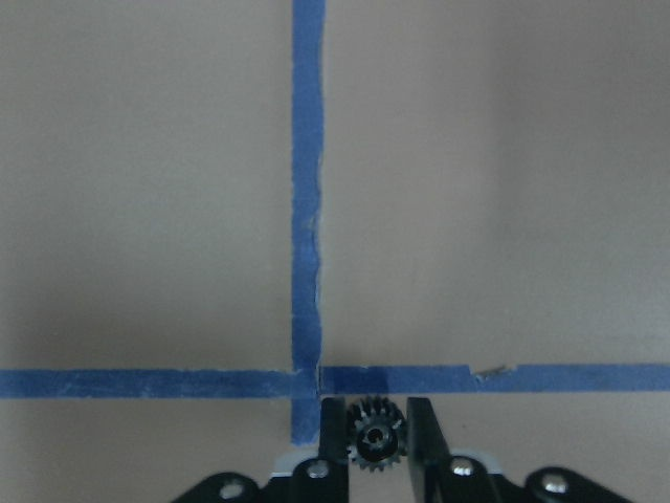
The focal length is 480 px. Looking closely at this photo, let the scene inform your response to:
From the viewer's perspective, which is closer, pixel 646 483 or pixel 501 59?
pixel 501 59

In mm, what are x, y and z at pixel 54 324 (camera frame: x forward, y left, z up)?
(156, 92, -24)

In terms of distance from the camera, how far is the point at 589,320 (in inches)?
6.44

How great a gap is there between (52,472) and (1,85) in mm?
126

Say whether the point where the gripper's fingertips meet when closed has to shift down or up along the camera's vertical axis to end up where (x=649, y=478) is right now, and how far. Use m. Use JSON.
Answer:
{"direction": "down", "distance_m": 0.023}

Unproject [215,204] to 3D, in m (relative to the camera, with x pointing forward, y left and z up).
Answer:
(0.153, 0.039, 0.014)

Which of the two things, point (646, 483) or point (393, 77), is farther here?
point (646, 483)

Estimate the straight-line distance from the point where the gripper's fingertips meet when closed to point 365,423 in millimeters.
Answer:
8

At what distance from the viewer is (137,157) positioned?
15.0 centimetres

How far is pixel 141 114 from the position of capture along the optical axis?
14.9 cm

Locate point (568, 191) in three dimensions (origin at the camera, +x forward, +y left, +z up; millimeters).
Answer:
(158, -75, 19)

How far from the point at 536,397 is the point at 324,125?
4.58 inches

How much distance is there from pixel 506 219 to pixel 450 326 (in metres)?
0.040

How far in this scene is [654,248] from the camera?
0.161 metres

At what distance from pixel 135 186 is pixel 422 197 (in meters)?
0.091

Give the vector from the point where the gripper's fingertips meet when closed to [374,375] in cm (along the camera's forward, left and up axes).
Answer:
(0.2, 0.0, 1.6)

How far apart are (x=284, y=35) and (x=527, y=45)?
0.248 ft

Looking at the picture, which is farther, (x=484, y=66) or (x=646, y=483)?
(x=646, y=483)

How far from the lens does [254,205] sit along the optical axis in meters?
0.154

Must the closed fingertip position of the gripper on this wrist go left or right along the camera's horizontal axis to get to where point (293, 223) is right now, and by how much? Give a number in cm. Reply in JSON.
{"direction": "left", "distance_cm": 2.7}

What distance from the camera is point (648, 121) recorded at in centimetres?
15.6

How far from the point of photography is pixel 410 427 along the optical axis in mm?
143

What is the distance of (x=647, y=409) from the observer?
0.169 metres

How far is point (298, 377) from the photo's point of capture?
0.530 ft

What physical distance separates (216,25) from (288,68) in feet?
0.082
